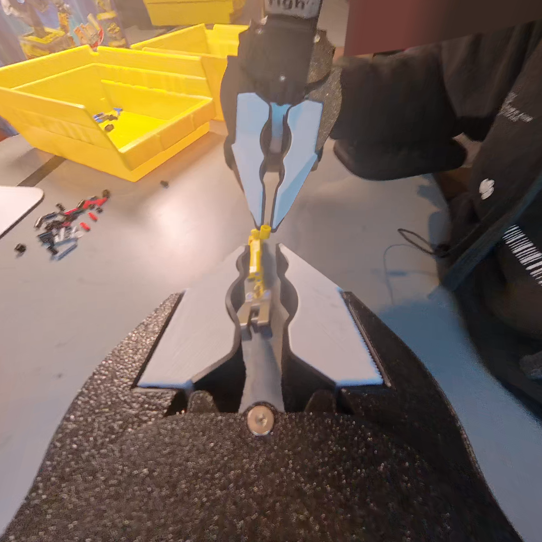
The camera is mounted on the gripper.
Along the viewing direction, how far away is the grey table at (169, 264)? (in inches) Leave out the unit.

9.9

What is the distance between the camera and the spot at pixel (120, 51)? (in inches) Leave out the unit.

16.3

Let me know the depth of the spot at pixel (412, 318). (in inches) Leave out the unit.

8.2

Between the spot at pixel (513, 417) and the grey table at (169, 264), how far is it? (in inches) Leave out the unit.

12.1

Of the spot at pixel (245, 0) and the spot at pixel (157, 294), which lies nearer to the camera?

spot at pixel (157, 294)

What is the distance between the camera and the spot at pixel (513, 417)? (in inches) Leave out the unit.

6.4

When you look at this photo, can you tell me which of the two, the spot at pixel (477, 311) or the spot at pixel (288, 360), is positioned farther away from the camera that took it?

spot at pixel (477, 311)

